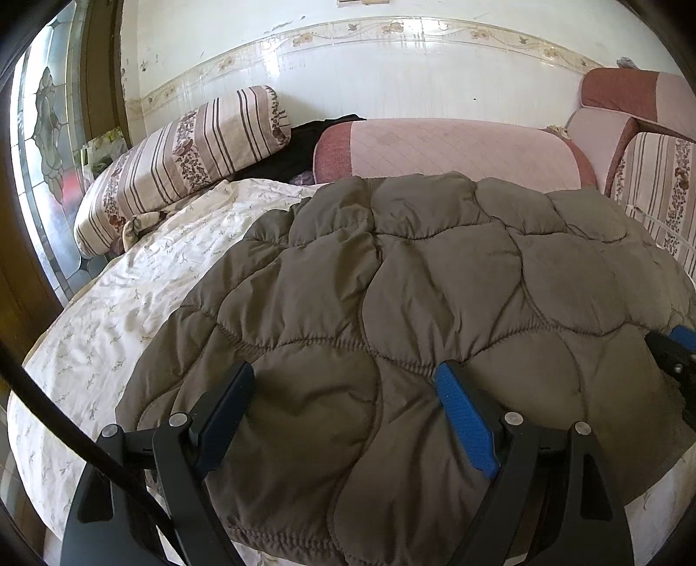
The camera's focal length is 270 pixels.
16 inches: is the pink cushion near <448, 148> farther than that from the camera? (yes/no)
yes
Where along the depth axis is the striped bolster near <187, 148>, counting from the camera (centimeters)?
The striped bolster near <187, 148> sits about 51.8 centimeters away.
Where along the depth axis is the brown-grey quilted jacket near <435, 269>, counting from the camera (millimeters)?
Maybe 143 millimeters.
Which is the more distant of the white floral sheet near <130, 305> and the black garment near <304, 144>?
The black garment, I'd say.
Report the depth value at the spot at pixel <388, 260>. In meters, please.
The camera is 0.154 meters from the spot at pixel <388, 260>.
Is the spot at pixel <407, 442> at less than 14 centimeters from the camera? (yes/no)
yes
